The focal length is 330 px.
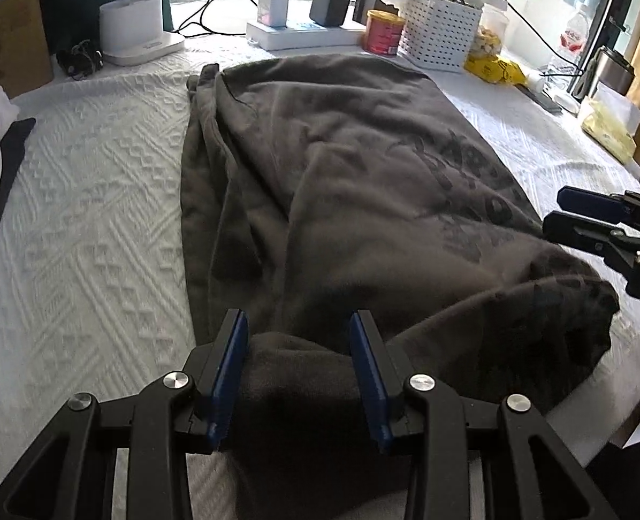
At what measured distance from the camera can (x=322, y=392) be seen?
0.103 m

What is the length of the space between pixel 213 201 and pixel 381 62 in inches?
9.51

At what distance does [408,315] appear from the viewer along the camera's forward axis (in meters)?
0.134

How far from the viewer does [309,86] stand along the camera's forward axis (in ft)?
0.767

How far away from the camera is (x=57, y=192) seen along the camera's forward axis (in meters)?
0.163

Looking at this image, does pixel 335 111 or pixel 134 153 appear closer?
pixel 134 153

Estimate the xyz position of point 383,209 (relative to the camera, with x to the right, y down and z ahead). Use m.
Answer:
(0.034, -0.026, 0.171)

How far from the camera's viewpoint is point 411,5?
351 mm

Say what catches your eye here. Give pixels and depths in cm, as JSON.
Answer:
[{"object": "white textured worktop", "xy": [88, 203], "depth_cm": 16.4}, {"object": "small printed garment", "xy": [355, 182], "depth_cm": 17.9}]

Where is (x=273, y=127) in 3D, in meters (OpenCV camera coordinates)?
(-0.029, -0.085, 0.198)

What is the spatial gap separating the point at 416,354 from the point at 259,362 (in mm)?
56

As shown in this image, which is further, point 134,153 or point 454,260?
point 134,153

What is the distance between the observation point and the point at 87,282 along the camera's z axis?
138 mm

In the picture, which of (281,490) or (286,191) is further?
(286,191)

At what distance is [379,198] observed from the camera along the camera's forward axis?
17.6 cm

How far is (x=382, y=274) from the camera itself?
0.460ft

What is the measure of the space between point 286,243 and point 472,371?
0.099 m

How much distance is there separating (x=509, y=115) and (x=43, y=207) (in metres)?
0.489
